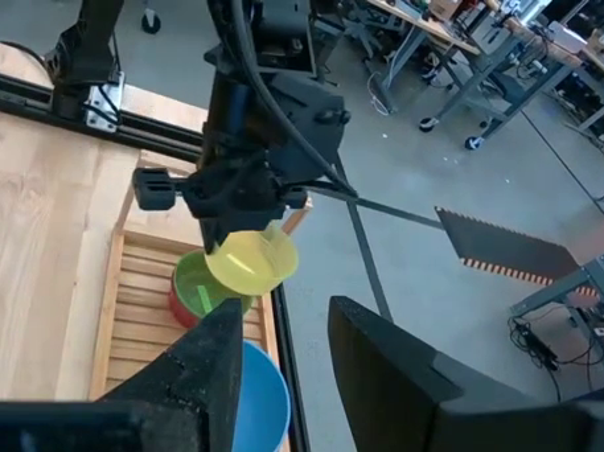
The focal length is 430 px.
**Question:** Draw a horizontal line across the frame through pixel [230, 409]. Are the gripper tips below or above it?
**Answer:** above

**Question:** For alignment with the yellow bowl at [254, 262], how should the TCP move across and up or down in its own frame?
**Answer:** 4 mm right / 159 mm down

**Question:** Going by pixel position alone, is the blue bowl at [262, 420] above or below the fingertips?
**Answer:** below

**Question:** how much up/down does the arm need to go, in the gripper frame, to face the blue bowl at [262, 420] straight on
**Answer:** 274 mm down

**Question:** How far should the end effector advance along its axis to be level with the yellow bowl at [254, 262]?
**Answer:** roughly 402 mm

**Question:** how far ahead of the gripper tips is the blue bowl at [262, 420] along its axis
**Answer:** roughly 252 mm

